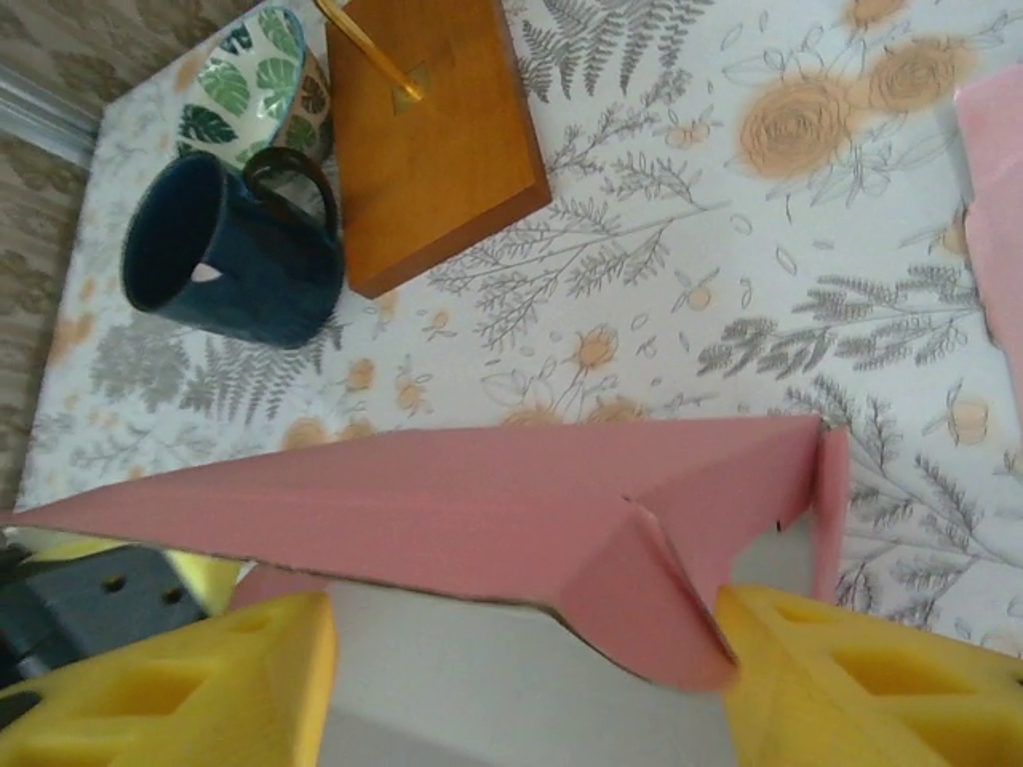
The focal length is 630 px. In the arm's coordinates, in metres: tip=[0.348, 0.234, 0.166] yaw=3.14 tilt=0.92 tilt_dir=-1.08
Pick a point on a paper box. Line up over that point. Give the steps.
Paper box: at (513, 635)
Spot straight below the gripper: (754, 604)
Offset right in the image ~ -0.093 m
Offset up in the image ~ -0.010 m
Image right, in the arm's axes = (cos(yaw), sin(yaw)) = (cos(3.14), sin(3.14)) = (-1.000, 0.002)
Image up, in the arm's axes = (-sin(yaw), cos(yaw)) = (-0.002, -1.000)
Move = offset right * image right + offset up * image up = -0.093 * (-1.000, 0.002) + (-0.010) * (-0.002, -1.000) = (0.093, 0.010) m
New position = tip + move = (0.348, 0.234) + (0.093, 0.010) = (0.441, 0.244) m
Distance to move = sqrt(0.093**2 + 0.010**2) = 0.094 m
Lined up already (within 0.02 m)? 0.094 >= 0.02, so no
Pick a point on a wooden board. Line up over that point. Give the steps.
Wooden board: at (441, 171)
Spot straight below the gripper: (754, 604)
Offset right in the image ~ -0.119 m
Offset up in the image ~ 0.213 m
Image right, in the arm's axes = (cos(yaw), sin(yaw)) = (cos(3.14), sin(3.14)) = (-1.000, 0.002)
Image up, in the arm's axes = (-sin(yaw), cos(yaw)) = (-0.002, -1.000)
Move = offset right * image right + offset up * image up = -0.119 * (-1.000, 0.002) + 0.213 * (-0.002, -1.000) = (0.119, -0.213) m
New position = tip + move = (0.348, 0.234) + (0.119, -0.213) = (0.467, 0.021) m
Distance to move = sqrt(0.119**2 + (-0.213)**2) = 0.244 m
Lined up already (within 0.02 m)? 0.244 >= 0.02, so no
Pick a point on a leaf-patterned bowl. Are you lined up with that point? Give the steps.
Leaf-patterned bowl: at (258, 95)
Spot straight below the gripper: (754, 604)
Offset right in the image ~ -0.271 m
Offset up in the image ~ 0.333 m
Image right, in the arm's axes = (cos(yaw), sin(yaw)) = (cos(3.14), sin(3.14)) = (-1.000, 0.002)
Image up, in the arm's axes = (-sin(yaw), cos(yaw)) = (-0.002, -1.000)
Move = offset right * image right + offset up * image up = -0.271 * (-1.000, 0.002) + 0.333 * (-0.002, -1.000) = (0.270, -0.334) m
New position = tip + move = (0.348, 0.234) + (0.270, -0.334) = (0.618, -0.100) m
Distance to move = sqrt(0.270**2 + (-0.334)**2) = 0.429 m
Lined up (within 0.02 m)? 0.429 >= 0.02, so no
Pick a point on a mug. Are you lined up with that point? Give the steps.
Mug: at (226, 259)
Spot straight below the gripper: (754, 604)
Offset right in the image ~ -0.205 m
Offset up in the image ~ 0.162 m
Image right, in the arm's axes = (cos(yaw), sin(yaw)) = (cos(3.14), sin(3.14)) = (-1.000, 0.002)
Image up, in the arm's axes = (-sin(yaw), cos(yaw)) = (-0.002, -1.000)
Move = offset right * image right + offset up * image up = -0.205 * (-1.000, 0.002) + 0.162 * (-0.002, -1.000) = (0.205, -0.162) m
New position = tip + move = (0.348, 0.234) + (0.205, -0.162) = (0.553, 0.072) m
Distance to move = sqrt(0.205**2 + (-0.162)**2) = 0.261 m
Lined up (within 0.02 m)? 0.261 >= 0.02, so no
